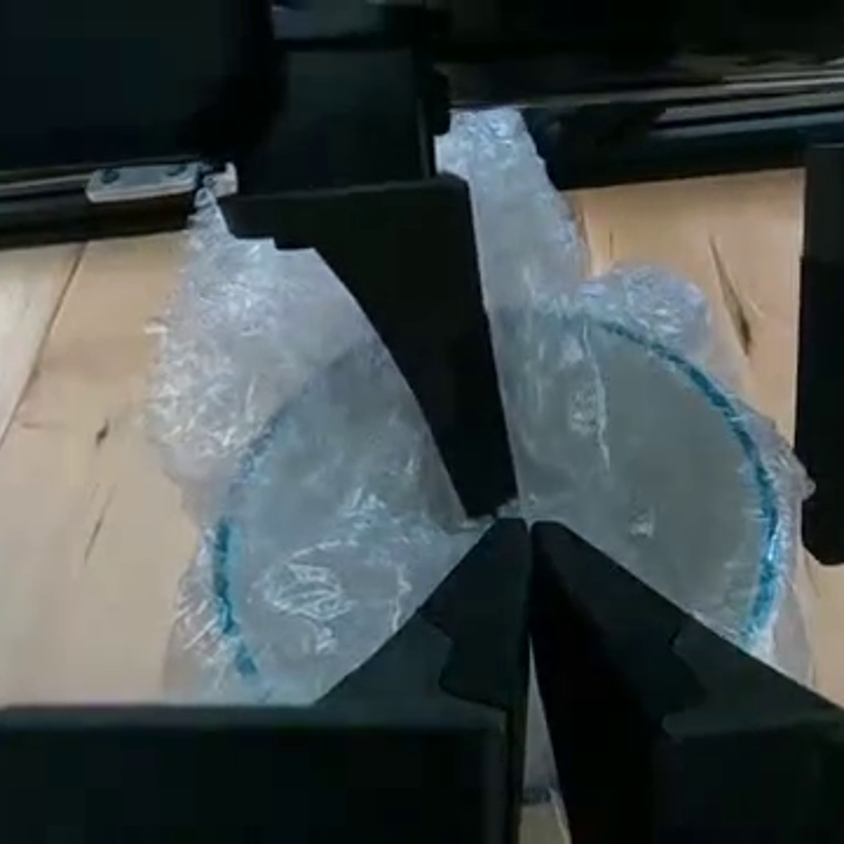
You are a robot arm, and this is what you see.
gripper-frame offset to the bubble wrap at (301, 453) (metres): left 0.04, up 0.01, forward 0.02
